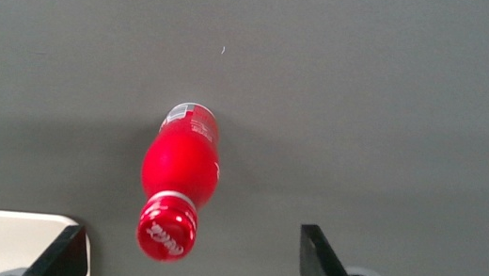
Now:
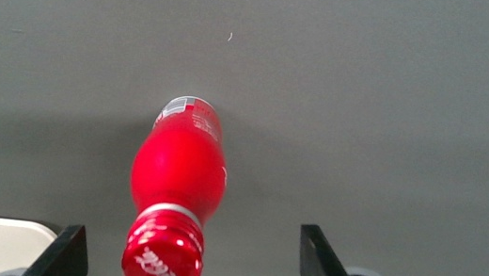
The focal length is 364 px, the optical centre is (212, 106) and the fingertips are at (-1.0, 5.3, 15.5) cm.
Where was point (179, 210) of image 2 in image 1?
[179, 196]
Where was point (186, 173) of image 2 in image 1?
[184, 168]
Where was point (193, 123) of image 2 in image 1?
[191, 127]
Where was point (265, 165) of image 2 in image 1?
[260, 162]
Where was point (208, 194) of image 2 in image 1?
[202, 185]
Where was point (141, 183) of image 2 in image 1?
[149, 176]
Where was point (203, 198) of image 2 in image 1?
[198, 188]
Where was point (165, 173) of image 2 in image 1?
[168, 168]
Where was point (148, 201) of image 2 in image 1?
[155, 189]
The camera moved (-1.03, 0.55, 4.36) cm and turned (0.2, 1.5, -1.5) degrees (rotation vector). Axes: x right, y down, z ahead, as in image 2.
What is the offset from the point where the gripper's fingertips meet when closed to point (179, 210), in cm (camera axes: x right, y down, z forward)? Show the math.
Same point in image 1: (179, 196)
Lens distortion: small, but the shift is too small to rely on once the turn is undone
Depth by eye ≈ 13.9 cm
Right of the camera = (x - centre x) * depth / focal length = (179 - 212) * 13.9 / 364 = -1.3 cm
Down from the camera = (y - centre y) * depth / focal length = (210 - 106) * 13.9 / 364 = 4.0 cm
From the fingertips = (right, down, depth) - fingertips = (-1.3, 4.0, 13.9) - (-1.0, 5.3, 15.5) = (-0.3, -1.3, -1.6) cm
Would closing now pinch that exact spot? maybe
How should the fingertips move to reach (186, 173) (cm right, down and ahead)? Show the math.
Same point in image 1: (184, 168)
Lens distortion: small
With the camera's turn undone = (184, 168) rotated by (-0.2, -1.5, 1.5) degrees = (173, 169)
Shift in x = 173 - 186 = -13 px
Pixels from centre = 173 - 212 = -39 px
Depth = (focal length * move right - pixels from centre * move ahead) / shift = (364 * (-1.03) - (-39) * 4.36) / (-13) = (-374.92 - (-170.04)) / (-13) = -204.88 / (-13) = 15.8 cm
Right of the camera = (x - centre x) * depth / focal length = (186 - 212) * 15.8 / 364 = -1.1 cm
Down from the camera = (y - centre y) * depth / focal length = (173 - 106) * 15.8 / 364 = 2.9 cm
From the fingertips = (right, down, depth) - fingertips = (-1.1, 2.9, 15.8) - (-1.0, 5.3, 15.5) = (-0.1, -2.4, 0.3) cm
Would closing now pinch that exact spot? no
